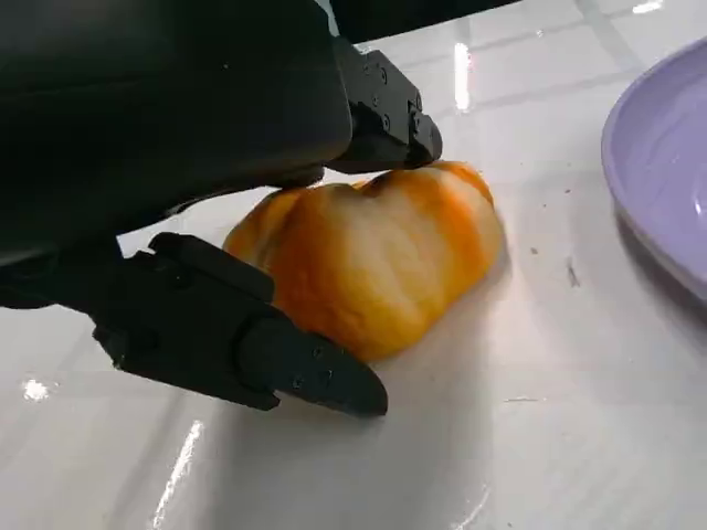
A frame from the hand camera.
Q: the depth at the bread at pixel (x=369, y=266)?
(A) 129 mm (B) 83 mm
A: A
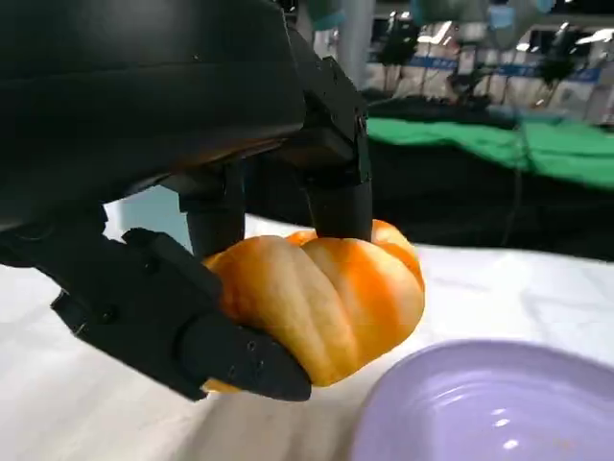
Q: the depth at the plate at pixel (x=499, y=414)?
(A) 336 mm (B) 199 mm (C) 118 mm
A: B
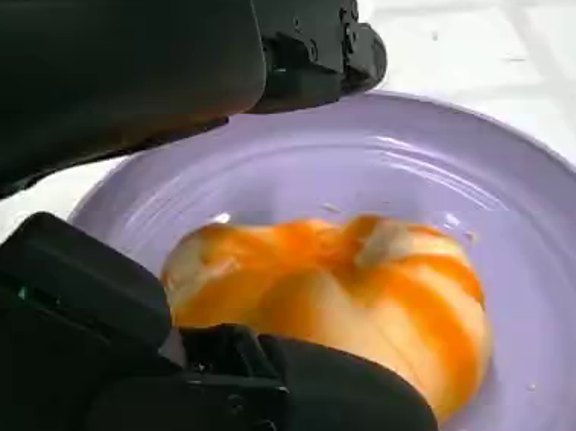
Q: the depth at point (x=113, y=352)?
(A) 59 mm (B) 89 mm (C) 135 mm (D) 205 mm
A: B
